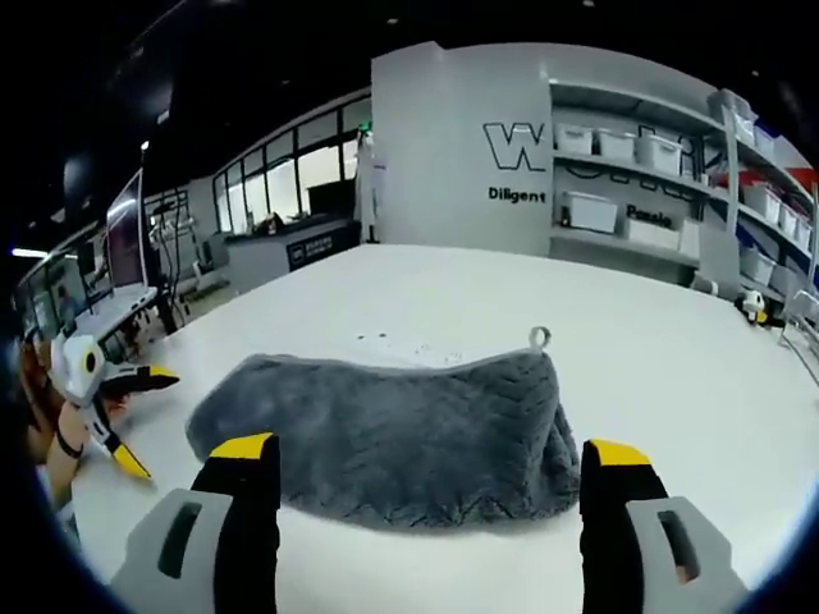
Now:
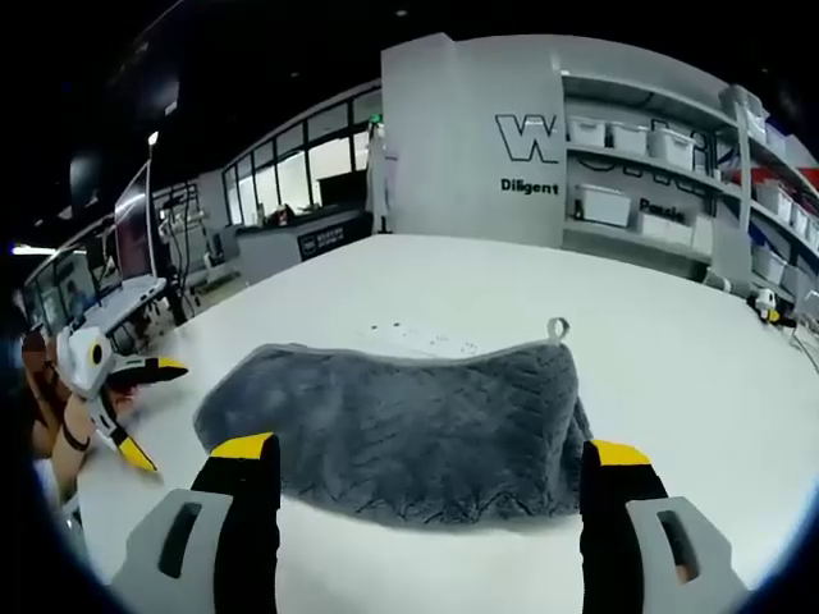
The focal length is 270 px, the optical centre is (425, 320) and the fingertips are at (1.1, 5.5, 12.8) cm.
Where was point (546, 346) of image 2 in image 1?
[528, 354]
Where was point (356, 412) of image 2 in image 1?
[343, 421]
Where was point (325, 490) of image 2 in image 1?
[314, 496]
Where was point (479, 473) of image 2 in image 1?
[461, 479]
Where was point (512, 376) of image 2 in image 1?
[494, 385]
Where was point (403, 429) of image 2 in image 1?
[388, 436]
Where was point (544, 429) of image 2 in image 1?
[524, 435]
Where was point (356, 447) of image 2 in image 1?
[343, 454]
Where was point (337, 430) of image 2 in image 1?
[325, 438]
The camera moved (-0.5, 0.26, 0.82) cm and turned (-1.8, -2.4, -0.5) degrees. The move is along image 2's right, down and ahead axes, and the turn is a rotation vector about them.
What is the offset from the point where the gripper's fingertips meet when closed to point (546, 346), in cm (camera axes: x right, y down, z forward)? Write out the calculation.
Match in image 1: (528, 354)
Lens distortion: small
Without the rotation = (528, 354) rotated by (1.8, 2.4, 0.5) degrees = (541, 347)
Shift in x = 541 − 546 = -5 px, too small to triangulate
Depth ≈ 22.9 cm
Right of the camera ≈ 11.0 cm
Down from the camera ≈ 2.4 cm
Offset = (right, down, depth) − fingertips = (11.0, 2.4, 22.9) − (1.1, 5.5, 12.8) = (9.9, -3.1, 10.1) cm
Between the fingers? no
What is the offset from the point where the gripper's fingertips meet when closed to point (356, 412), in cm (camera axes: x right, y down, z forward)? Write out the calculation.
Match in image 1: (343, 421)
Lens distortion: small
Without the rotation = (343, 421) rotated by (1.8, 2.4, 0.5) degrees = (355, 410)
Shift in y = 410 − 412 = -2 px, too small to triangulate
Depth ≈ 22.0 cm
Right of the camera ≈ -6.0 cm
Down from the camera ≈ 8.1 cm
Offset = (right, down, depth) − fingertips = (-6.0, 8.1, 22.0) − (1.1, 5.5, 12.8) = (-7.1, 2.6, 9.2) cm
Between the fingers? no
